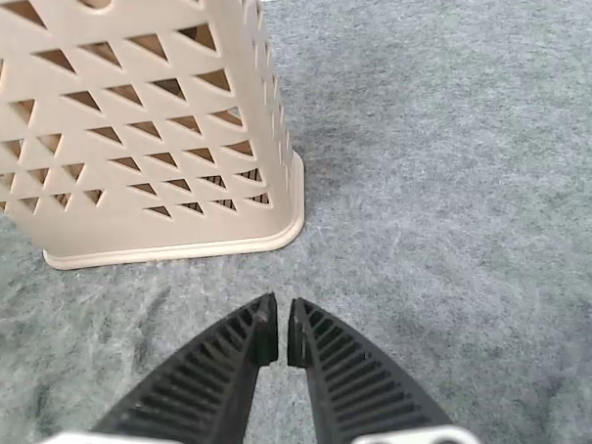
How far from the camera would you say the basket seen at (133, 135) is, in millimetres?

I'd estimate 166 mm.

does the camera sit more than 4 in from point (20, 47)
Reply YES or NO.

YES

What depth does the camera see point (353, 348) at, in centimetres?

It's 10.6 cm away.

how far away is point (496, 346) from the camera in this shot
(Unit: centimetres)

17.4 cm.

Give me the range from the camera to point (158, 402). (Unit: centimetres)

Maybe 8.6 cm.

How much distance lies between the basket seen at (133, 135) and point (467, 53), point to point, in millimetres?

Straight line: 221 mm.

